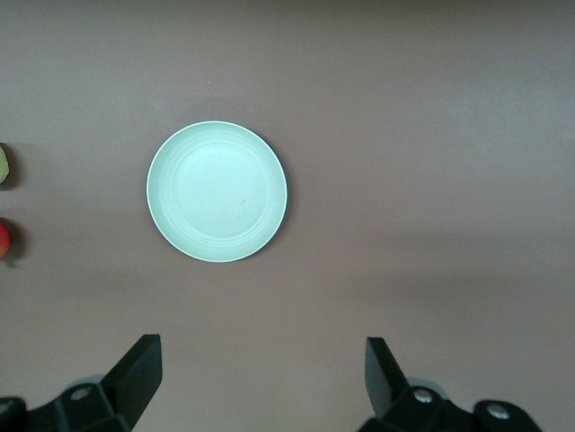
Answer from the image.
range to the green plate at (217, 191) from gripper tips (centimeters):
43.5
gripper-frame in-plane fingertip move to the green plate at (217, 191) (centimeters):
10.4 left / 5.5 up
